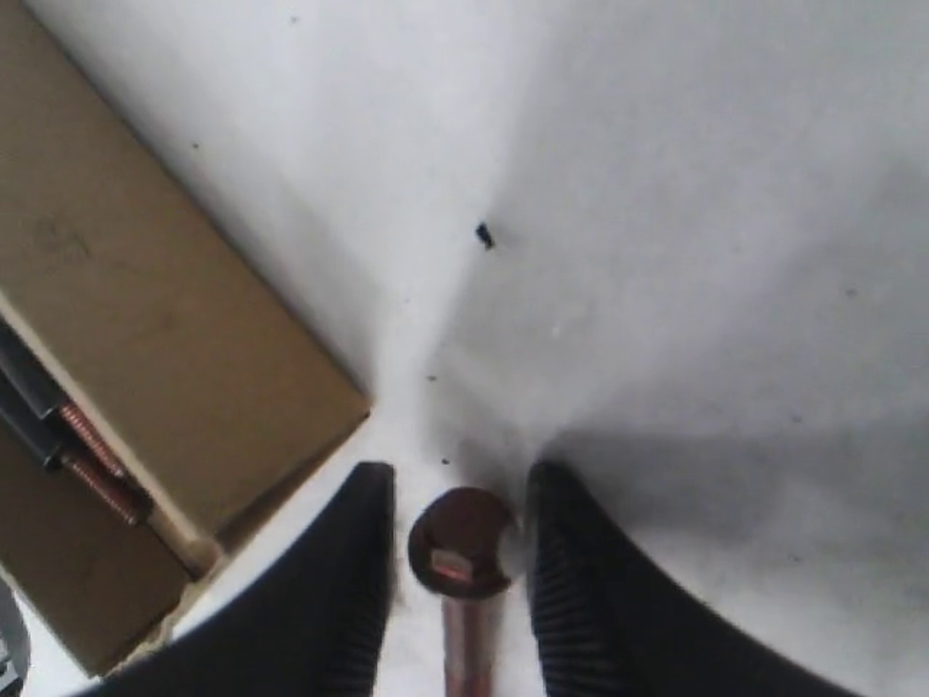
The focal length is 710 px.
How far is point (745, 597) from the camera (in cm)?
10.9
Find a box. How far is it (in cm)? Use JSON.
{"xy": [208, 388], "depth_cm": 12.3}
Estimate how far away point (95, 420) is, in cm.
11.3
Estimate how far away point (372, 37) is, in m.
0.105
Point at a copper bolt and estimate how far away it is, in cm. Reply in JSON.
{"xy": [127, 501], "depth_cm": 22.7}
